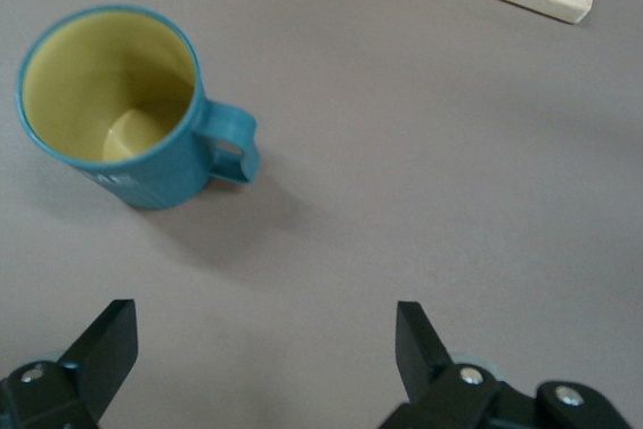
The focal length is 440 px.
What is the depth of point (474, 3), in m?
0.339
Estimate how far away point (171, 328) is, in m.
0.256
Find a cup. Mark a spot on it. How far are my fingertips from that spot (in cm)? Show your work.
Where the fingertips would meet: pixel (266, 327), depth ≈ 16.4 cm
Cup: pixel (112, 100), depth ≈ 27.5 cm
Forward = object depth − fingertip depth = 27.5 − 16.4 = 11.1 cm
Right of the fingertips ≈ -10.3 cm
Down from the fingertips ≈ -9.9 cm
Total distance = √(forward² + right² + down²) = √(11.1² + (-10.3)² + (-9.9)²) = 18.1 cm
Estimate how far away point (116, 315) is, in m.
0.138
